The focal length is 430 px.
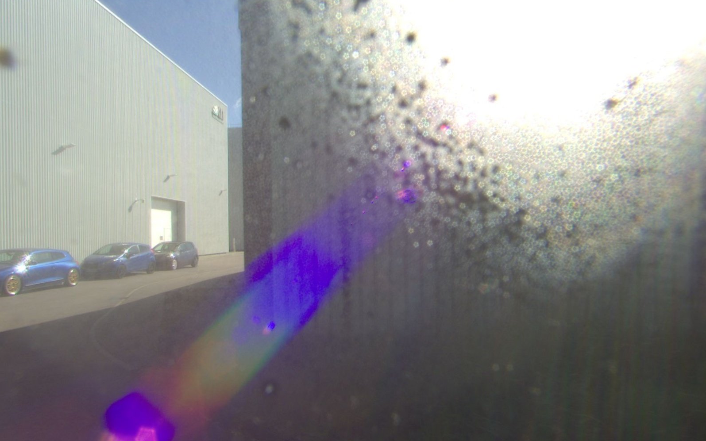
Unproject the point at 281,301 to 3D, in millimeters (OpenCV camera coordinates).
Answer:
(-857, 931, 5135)

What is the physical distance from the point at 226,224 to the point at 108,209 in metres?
18.4

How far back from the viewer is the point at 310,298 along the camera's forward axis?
17.0 ft

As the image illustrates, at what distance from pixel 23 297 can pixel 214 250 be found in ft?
92.3

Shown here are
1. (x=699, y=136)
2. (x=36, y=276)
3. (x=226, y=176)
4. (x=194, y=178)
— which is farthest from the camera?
(x=226, y=176)

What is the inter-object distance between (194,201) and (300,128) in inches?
1295

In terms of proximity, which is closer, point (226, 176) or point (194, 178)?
point (194, 178)

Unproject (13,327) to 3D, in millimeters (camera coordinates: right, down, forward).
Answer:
(-6299, 1904, 7738)

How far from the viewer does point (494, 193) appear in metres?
5.10

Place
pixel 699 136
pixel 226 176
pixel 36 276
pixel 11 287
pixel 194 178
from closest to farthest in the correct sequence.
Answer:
pixel 699 136
pixel 11 287
pixel 36 276
pixel 194 178
pixel 226 176

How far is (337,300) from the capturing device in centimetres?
516

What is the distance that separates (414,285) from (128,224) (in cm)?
2588

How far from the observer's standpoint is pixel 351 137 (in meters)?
5.22

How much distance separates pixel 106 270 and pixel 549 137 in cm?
1785

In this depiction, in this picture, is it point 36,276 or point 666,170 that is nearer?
point 666,170

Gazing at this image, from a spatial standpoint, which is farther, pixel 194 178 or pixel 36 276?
pixel 194 178

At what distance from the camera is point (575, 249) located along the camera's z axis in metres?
5.04

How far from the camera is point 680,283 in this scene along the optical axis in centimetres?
415

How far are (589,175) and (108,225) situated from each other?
2566cm

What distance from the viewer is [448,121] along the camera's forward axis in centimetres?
514

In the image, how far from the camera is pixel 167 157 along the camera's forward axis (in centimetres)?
3128

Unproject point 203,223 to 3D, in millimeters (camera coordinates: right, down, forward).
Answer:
(-13081, 221, 37321)

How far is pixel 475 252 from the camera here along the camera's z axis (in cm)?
509
